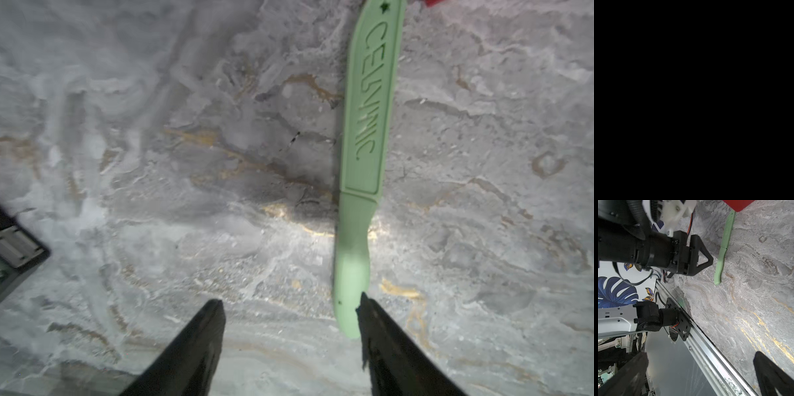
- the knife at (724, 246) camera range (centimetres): 26.1
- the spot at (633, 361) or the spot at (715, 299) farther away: spot at (715, 299)
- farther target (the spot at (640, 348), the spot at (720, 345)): spot at (640, 348)
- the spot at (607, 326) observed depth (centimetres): 29.3
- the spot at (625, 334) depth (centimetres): 33.0
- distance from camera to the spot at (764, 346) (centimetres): 19.2
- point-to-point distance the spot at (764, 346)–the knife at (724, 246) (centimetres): 21.7
